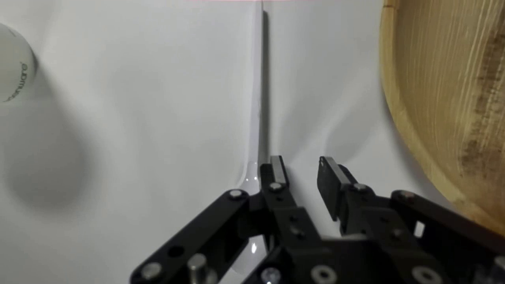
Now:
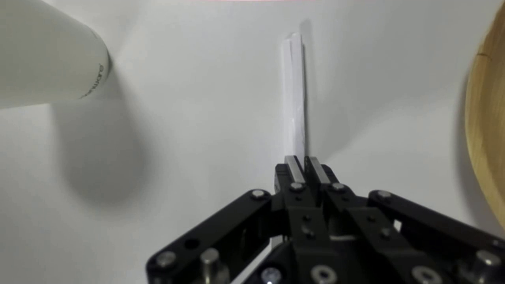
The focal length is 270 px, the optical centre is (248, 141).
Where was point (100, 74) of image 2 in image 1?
[24, 73]
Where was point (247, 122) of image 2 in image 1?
[179, 105]
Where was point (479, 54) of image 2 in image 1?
[385, 6]
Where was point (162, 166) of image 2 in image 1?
[102, 160]
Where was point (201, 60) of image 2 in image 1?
[125, 48]
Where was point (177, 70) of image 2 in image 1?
[103, 60]
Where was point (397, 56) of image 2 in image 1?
[315, 20]
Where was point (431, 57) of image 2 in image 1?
[349, 18]
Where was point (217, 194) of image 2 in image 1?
[161, 182]
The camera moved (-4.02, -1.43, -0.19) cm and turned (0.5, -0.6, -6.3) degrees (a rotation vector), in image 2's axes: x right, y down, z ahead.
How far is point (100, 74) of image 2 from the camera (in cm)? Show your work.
In image 1: (24, 73)
Lens distortion: small
With the camera's turn undone = (24, 73) rotated by (-0.5, 0.6, 6.3) degrees = (38, 52)
Shift in x = 38 - 100 = -62 px
Pixels from centre = 38 - 248 = -210 px
Depth = (focal length · move right - pixels from centre · move ahead) / shift = (270 · (-4.02) - (-210) · (-0.19)) / (-62) = (-1085.4 - 39.9) / (-62) = -1125.3 / (-62) = 18.1 cm
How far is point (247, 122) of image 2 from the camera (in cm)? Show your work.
In image 1: (179, 105)
Lens distortion: small
With the camera's turn undone = (179, 105) rotated by (-0.5, 0.6, 6.3) degrees = (186, 100)
Shift in x = 186 - 247 = -61 px
Pixels from centre = 186 - 248 = -62 px
Depth = (focal length · move right - pixels from centre · move ahead) / shift = (270 · (-4.02) - (-62) · (-0.19)) / (-61) = (-1085.4 - 11.78) / (-61) = -1097.18 / (-61) = 18.0 cm
